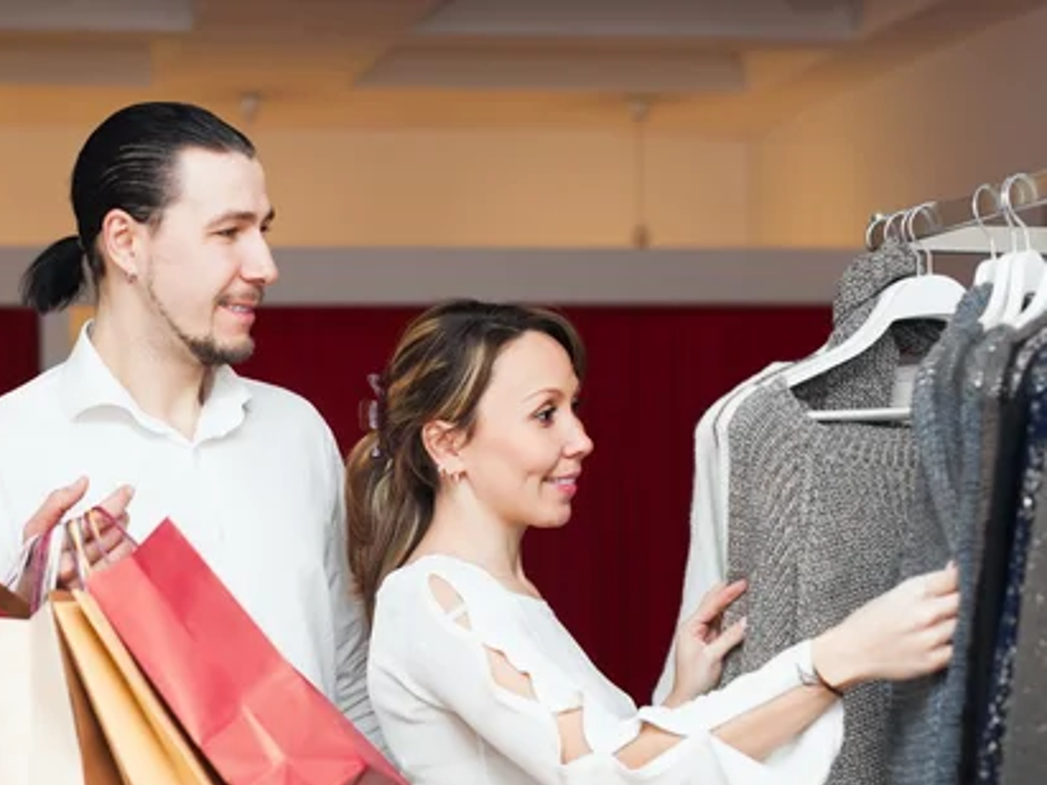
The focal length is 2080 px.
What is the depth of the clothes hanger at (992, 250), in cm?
186.5
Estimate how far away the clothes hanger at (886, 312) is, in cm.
227.7
